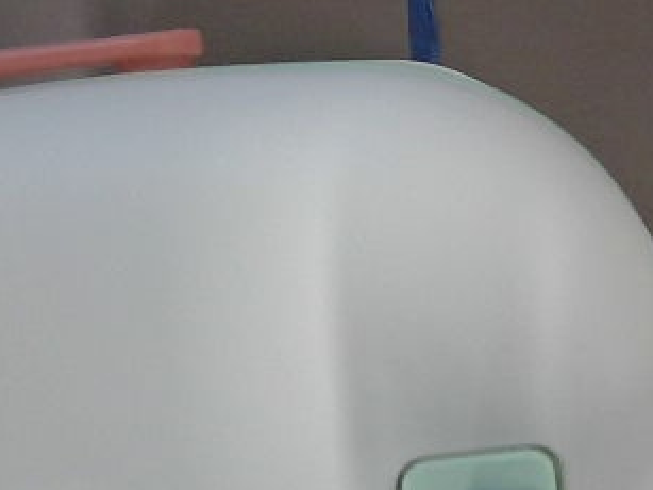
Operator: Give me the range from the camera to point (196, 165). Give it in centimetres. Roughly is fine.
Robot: Roughly 18 cm.
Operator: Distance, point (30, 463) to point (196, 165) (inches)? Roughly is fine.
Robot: That's roughly 2 in.
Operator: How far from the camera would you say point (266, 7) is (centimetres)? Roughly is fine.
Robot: Close to 32 cm.
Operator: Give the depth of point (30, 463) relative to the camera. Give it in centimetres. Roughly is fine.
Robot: About 18 cm.
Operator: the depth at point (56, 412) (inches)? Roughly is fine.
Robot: Looks like 7 in.
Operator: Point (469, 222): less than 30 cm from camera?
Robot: Yep.
